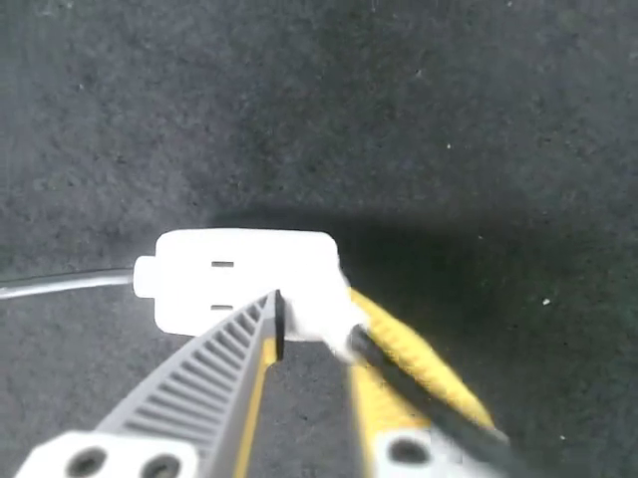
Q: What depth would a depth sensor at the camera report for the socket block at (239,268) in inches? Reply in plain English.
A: Along the camera's viewing axis, the socket block at (239,268) is 5.2 in out.
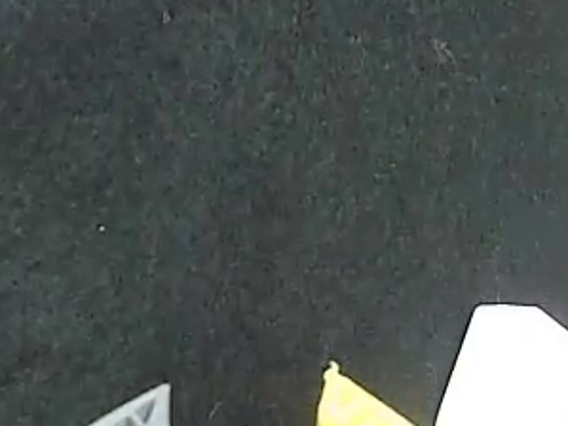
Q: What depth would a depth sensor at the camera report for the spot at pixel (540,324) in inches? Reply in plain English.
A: Along the camera's viewing axis, the spot at pixel (540,324) is 8.5 in out.
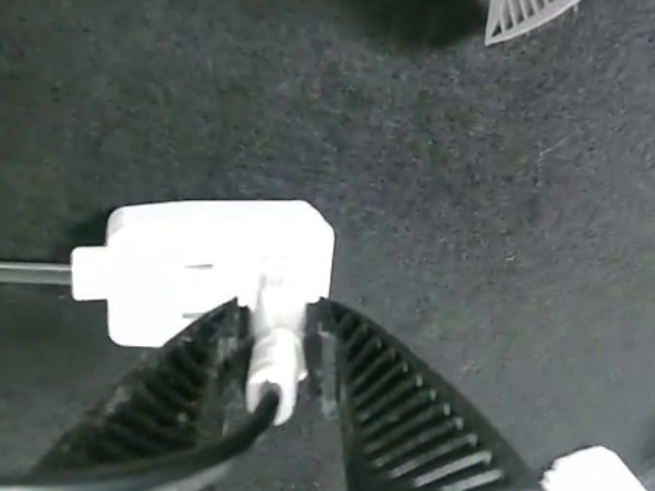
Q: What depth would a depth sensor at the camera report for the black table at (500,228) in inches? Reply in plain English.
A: Along the camera's viewing axis, the black table at (500,228) is 7.3 in out.
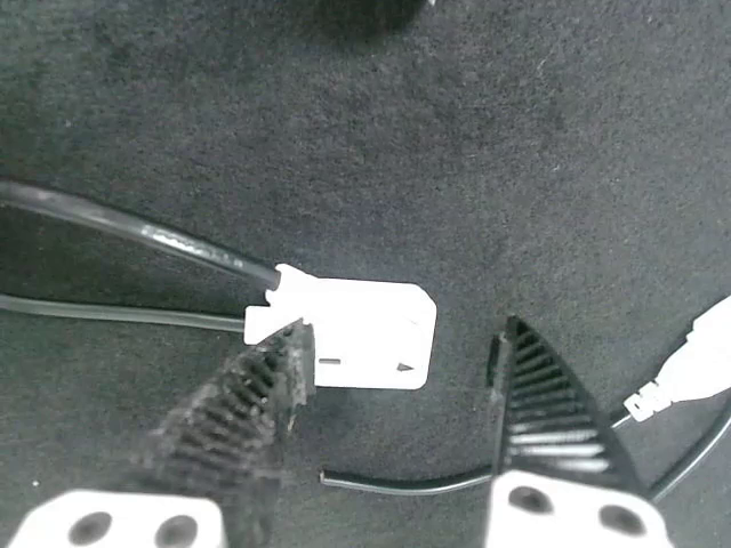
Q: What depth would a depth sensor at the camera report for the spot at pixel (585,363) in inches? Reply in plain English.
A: Along the camera's viewing axis, the spot at pixel (585,363) is 7.6 in out.
